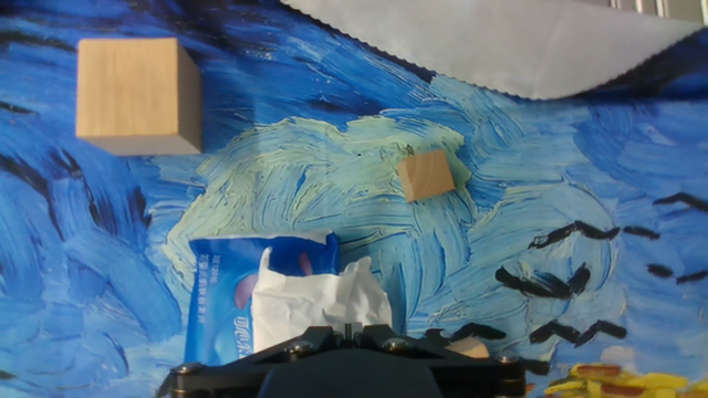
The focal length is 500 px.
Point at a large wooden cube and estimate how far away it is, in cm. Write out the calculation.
Location: (138, 93)
Edges: (77, 97), (200, 97)
Size in the image = 200 - 77 = 123 px
Real size ≈ 7.4 cm
Distance = focal length * real size / size in the image = 500 * 7.4 / 123 = 30.1 cm
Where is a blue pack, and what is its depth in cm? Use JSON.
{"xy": [305, 252], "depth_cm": 31.2}
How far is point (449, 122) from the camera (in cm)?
36.8
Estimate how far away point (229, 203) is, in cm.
34.8
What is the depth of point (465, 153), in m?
0.366
